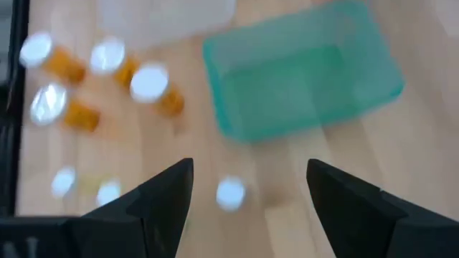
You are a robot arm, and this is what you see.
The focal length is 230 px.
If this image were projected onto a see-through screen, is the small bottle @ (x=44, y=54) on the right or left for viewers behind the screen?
Right.
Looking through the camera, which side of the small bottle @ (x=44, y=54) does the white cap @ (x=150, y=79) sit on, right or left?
Right.
